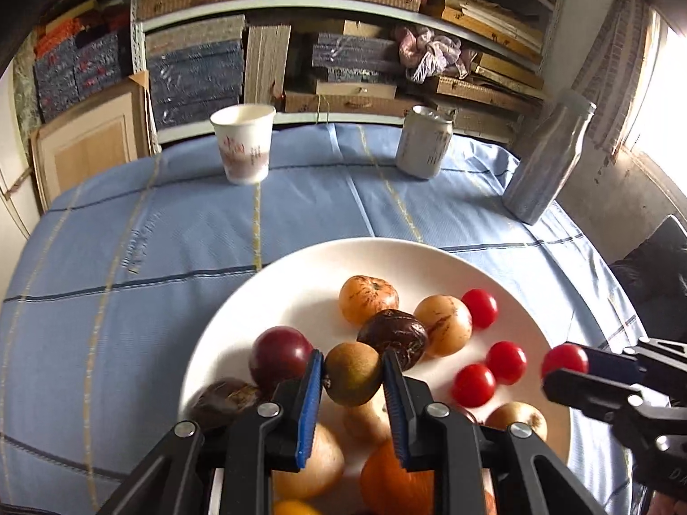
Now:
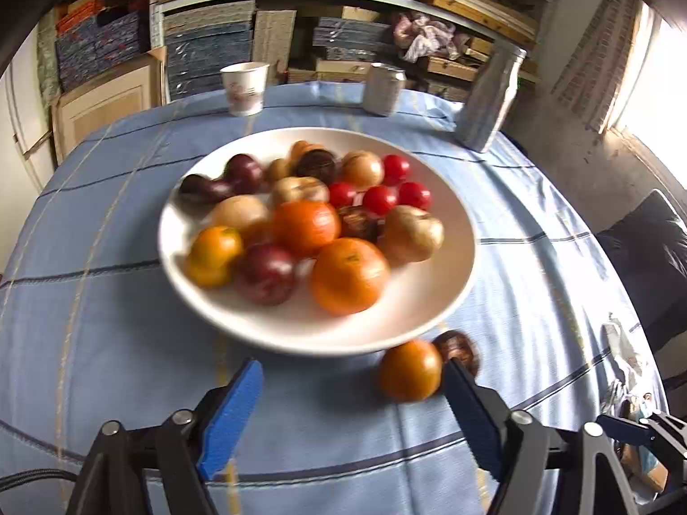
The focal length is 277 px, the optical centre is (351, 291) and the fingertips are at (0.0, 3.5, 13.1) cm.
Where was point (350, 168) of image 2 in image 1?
[437, 335]
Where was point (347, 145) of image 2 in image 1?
[410, 265]
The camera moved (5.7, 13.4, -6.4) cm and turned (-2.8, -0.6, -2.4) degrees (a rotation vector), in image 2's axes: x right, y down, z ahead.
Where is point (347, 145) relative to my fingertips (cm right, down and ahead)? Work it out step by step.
Same point in image 1: (410, 265)
Lens distortion: too large to triangulate
Depth by eye ≈ 27.6 cm
Right of the camera ≈ -0.5 cm
Down from the camera ≈ -16.2 cm
Offset = (right, down, depth) - fingertips = (-0.5, -16.2, 27.6) - (0.0, 3.5, 13.1) = (-0.5, -19.7, 14.5) cm
Between the fingers? no
